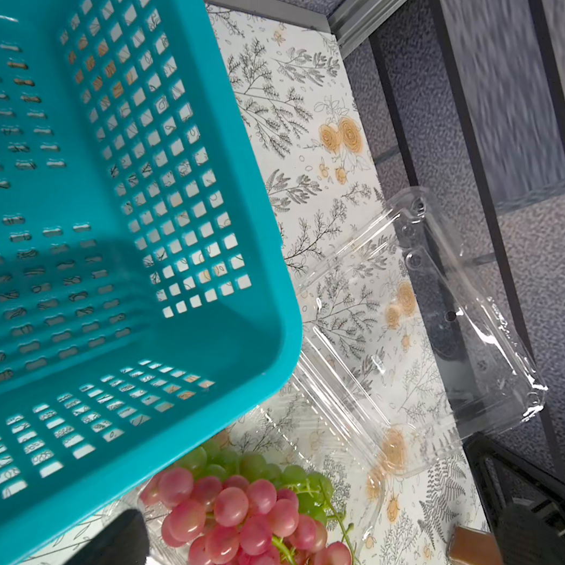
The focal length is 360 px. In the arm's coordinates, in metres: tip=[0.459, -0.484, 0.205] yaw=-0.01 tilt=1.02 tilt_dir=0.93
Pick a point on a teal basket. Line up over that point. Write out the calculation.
Teal basket: pixel (49, 310)
Where the gripper would land: (115, 472)
Error right in the picture ≈ -0.047 m
Error up in the picture ≈ 0.082 m
Picture right, in the arm's axes = (cos(yaw), sin(yaw)) = (cos(-0.01), sin(-0.01)) = (1.000, -0.010)
Picture up, in the arm's axes = (-sin(yaw), cos(yaw)) = (0.010, 1.000)
Move = error right × picture right + error up × picture up = -0.047 × (1.000, -0.010) + 0.082 × (0.010, 1.000) = (-0.046, 0.082) m
Goal = tip + move = (0.459, -0.484) + (-0.046, 0.082) = (0.413, -0.402) m
Distance to move = √((-0.046)² + 0.082²) = 0.094 m
Lined up already (within 0.02 m)? 0.094 ≥ 0.02, so no
